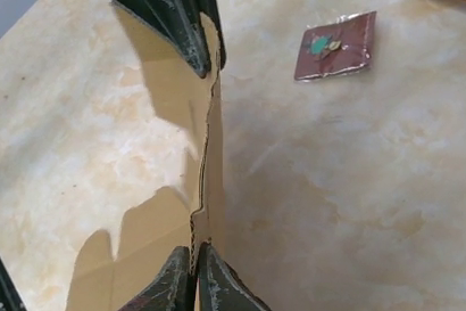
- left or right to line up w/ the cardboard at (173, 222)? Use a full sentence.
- Aligning the TCP with the cardboard requires a shift to the left.
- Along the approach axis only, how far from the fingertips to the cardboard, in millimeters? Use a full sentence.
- Only counting the approach direction, the cardboard is forward of the fingertip plane by 156 millimetres.
